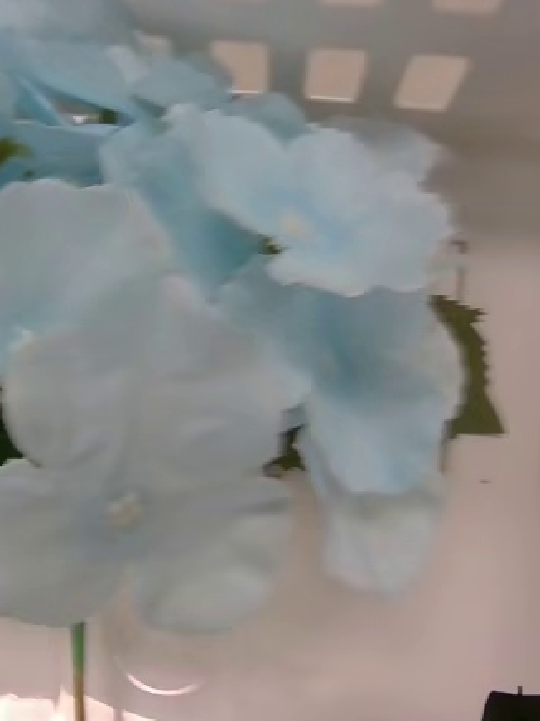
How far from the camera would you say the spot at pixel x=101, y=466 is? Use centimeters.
10
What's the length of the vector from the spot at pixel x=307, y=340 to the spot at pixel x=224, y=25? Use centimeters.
9
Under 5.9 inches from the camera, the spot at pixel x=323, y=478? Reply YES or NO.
YES.
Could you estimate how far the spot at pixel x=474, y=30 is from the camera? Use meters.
0.15
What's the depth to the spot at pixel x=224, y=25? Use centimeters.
16
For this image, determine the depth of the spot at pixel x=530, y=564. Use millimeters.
190
